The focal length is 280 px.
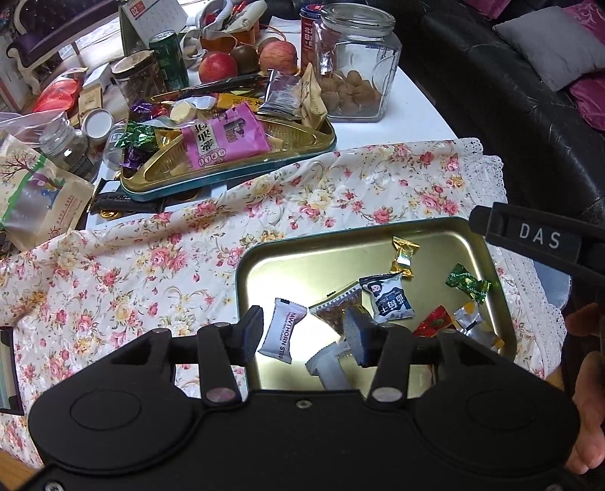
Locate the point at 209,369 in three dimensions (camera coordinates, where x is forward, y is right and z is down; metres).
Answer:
(0.071, -0.027, 0.035)

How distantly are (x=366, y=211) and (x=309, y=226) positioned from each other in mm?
79

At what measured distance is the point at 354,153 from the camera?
1.159 ft

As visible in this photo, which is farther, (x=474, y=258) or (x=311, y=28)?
(x=311, y=28)

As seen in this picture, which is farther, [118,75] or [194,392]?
[118,75]

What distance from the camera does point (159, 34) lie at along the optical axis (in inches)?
14.13

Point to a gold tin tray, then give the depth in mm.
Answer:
(435,230), 341 mm

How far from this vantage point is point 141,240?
318 millimetres

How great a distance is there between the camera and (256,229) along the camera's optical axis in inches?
13.53

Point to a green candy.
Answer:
[467, 282]

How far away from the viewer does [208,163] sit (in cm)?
33.0

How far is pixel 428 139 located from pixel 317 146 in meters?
0.217

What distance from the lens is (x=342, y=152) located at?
351 mm

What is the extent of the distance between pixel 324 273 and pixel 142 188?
24.3 cm

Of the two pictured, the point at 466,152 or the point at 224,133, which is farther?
the point at 466,152

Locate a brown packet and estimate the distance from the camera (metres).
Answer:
(335, 308), 0.286 metres

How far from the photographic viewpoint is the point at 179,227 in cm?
32.0

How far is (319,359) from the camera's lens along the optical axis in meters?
0.267

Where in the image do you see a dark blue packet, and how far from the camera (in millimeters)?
(388, 298), 284 millimeters

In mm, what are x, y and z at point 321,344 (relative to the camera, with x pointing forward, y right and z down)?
(284, 17, 103)

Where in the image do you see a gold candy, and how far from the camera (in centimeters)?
(403, 255), 32.4 centimeters

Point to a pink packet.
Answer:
(223, 138)

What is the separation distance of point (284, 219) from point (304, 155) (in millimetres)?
87
